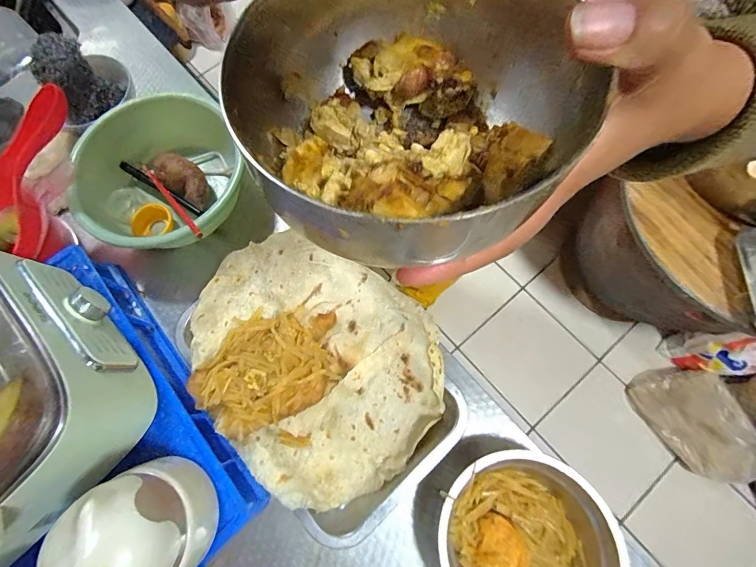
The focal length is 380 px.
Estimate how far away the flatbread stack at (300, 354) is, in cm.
43.8
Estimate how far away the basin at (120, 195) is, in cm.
51.6
